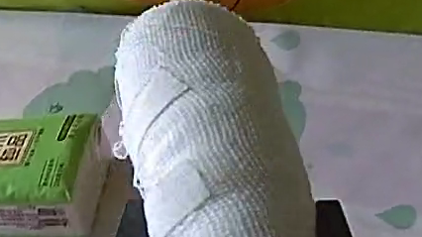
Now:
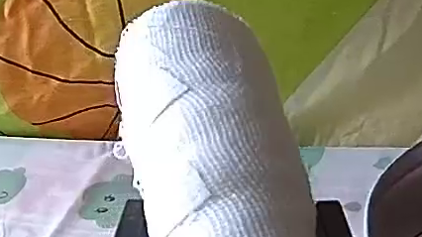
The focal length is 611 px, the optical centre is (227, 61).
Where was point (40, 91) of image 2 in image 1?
out of view
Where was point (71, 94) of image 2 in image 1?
out of view
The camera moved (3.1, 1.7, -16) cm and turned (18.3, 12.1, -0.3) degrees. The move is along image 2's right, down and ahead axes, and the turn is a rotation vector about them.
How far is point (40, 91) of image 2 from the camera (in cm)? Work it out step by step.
Same point in image 1: out of view, so can't triangulate
Depth ~ 43.7 cm
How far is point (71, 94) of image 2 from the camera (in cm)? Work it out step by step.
Same point in image 1: out of view, so can't triangulate
Depth ~ 43.6 cm
